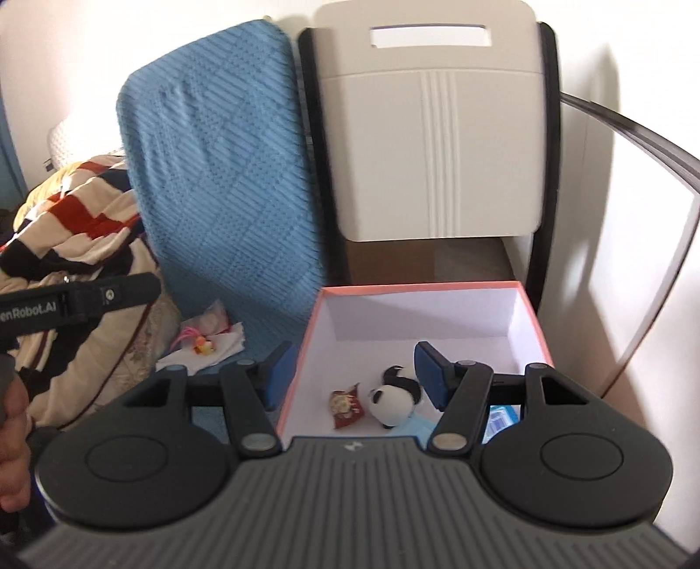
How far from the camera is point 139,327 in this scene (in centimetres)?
50.8

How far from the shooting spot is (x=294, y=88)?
36.9 centimetres

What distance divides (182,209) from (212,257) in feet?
0.335

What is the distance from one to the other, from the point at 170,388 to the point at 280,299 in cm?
50.1

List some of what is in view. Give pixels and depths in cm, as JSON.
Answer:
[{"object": "small red printed pouch", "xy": [348, 405], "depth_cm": 41.5}, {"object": "blue textured bedspread", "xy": [219, 175], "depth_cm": 45.6}, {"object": "black-and-white panda plush toy", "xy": [394, 396], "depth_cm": 39.0}, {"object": "blue printed packet", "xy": [501, 418], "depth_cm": 33.6}, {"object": "light blue face mask", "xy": [414, 425], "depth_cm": 39.9}, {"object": "slot handle", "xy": [431, 36], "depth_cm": 32.1}]

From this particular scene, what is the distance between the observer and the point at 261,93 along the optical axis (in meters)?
0.377

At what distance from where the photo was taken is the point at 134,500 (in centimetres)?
3.5

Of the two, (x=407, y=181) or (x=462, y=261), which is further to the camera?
(x=462, y=261)

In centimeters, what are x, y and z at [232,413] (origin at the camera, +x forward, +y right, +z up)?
(6.3, -2.7, -3.2)

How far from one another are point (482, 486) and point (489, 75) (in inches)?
16.84

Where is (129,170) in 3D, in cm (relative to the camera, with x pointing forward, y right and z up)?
(46.5, -40.9, 17.9)

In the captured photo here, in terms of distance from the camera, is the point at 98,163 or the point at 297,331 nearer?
the point at 297,331

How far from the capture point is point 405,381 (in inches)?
16.14

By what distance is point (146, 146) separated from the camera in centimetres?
44.5

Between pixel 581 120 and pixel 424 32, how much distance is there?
38.2 cm

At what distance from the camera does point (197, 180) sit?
467 millimetres

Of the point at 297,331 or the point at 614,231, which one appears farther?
the point at 297,331

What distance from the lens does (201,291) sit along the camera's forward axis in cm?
59.4
